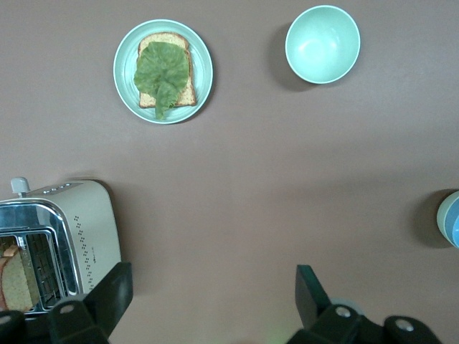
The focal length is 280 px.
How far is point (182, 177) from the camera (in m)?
0.610
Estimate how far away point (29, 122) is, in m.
0.597
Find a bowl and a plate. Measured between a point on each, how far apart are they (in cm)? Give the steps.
Bowl: at (323, 41), depth ≈ 54.2 cm
Plate: at (125, 66), depth ≈ 55.9 cm
Difference across the image ≈ 39.7 cm
Depth difference = 55.9 − 54.2 = 1.7 cm
Distance = √(difference across the image² + depth difference²) = √(39.7² + 1.7²) = 39.7 cm
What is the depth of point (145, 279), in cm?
65.6
